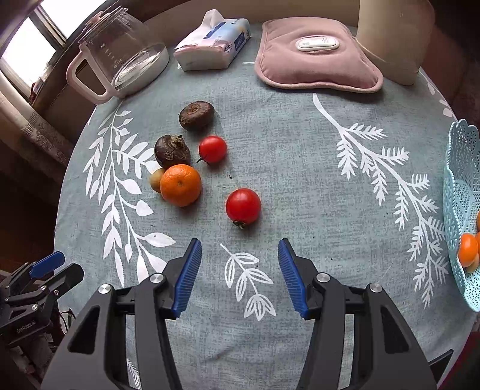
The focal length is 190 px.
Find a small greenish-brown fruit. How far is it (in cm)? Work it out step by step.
Location: (155, 176)
Edge pixels: (153, 190), (158, 168)
Size in pixels = sqrt((158 - 153)**2 + (190 - 168)**2) = 23 px
Actual size ~ 2.3 cm
Distance from the camera = focal length * actual size / size in pixels = 190 * 2.3 / 23 = 19.0 cm
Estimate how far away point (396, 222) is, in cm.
12.3
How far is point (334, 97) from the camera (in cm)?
17.1
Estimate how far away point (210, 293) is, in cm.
14.9
